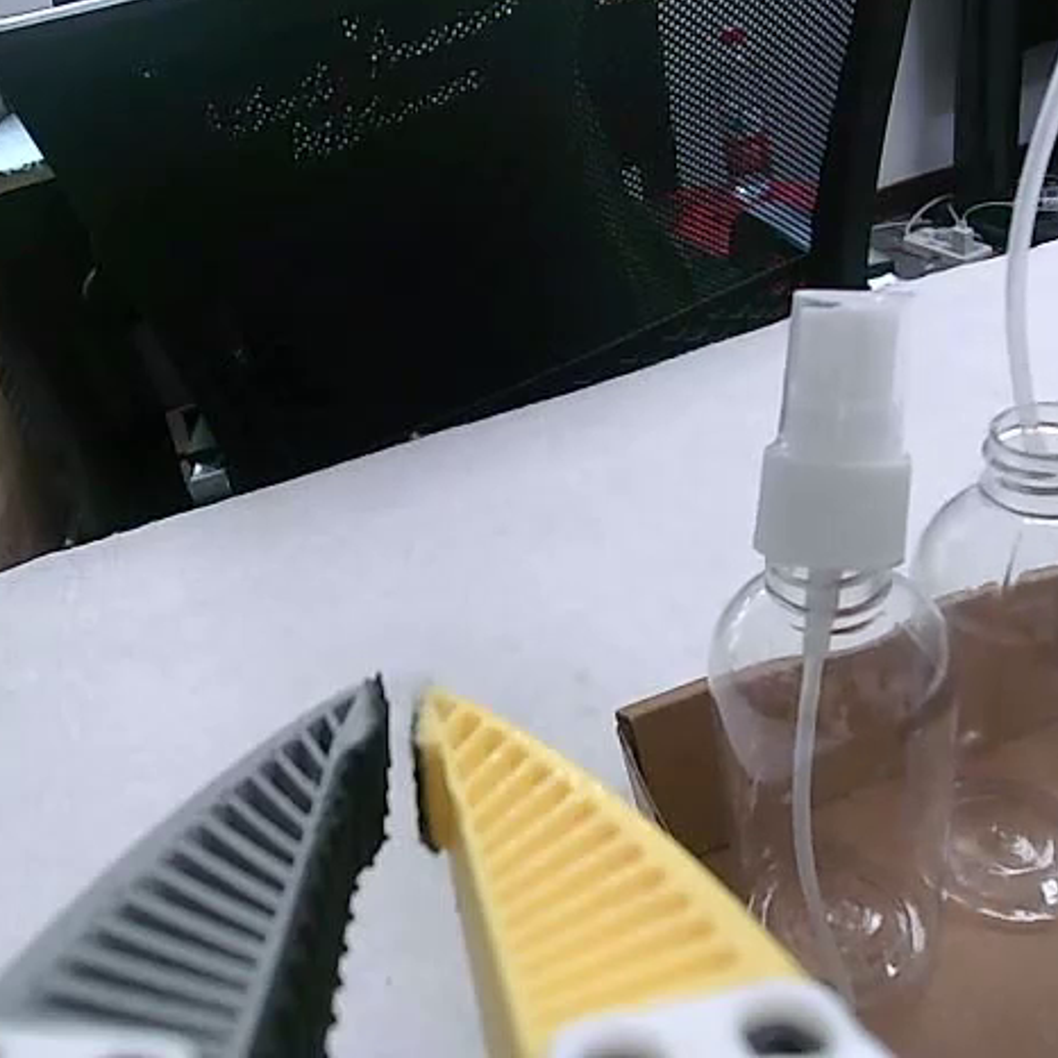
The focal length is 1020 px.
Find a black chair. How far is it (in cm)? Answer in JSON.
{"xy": [414, 221], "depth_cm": 60.6}
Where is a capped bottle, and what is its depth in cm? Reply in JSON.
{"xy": [832, 652], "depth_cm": 17.6}
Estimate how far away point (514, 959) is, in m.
0.092
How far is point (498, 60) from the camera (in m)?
0.547
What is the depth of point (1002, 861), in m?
0.233
